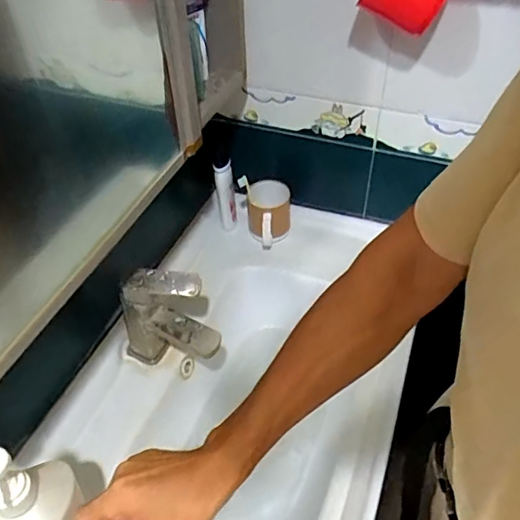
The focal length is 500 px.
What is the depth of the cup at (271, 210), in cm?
96.5
